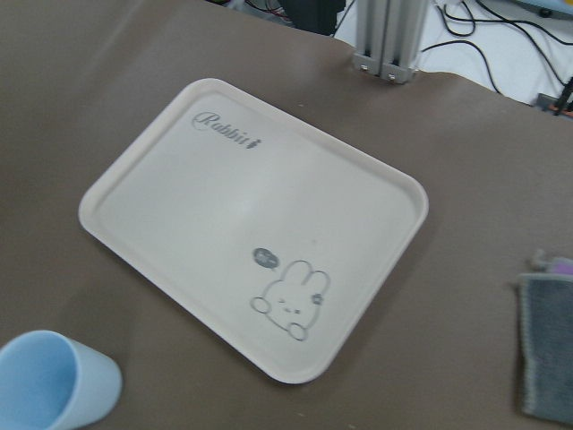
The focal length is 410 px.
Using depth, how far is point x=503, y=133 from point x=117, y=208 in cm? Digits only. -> 40.7
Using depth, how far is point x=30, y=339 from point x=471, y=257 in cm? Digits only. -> 37.0
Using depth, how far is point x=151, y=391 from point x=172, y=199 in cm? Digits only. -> 18.6
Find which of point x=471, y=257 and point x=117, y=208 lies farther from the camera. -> point x=117, y=208
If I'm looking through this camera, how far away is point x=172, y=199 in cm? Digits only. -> 43.7
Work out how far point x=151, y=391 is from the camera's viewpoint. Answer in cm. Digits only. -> 36.2
